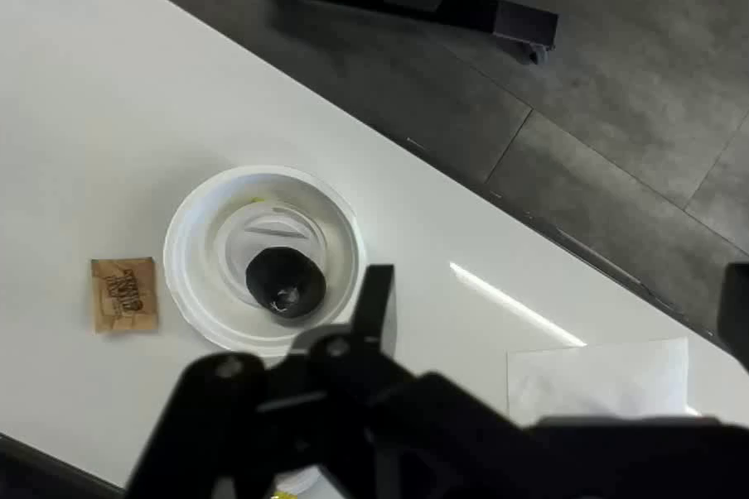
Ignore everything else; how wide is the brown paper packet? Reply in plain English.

5.0 centimeters, roughly.

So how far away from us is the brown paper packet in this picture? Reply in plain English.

Roughly 51.4 centimeters from the viewpoint.

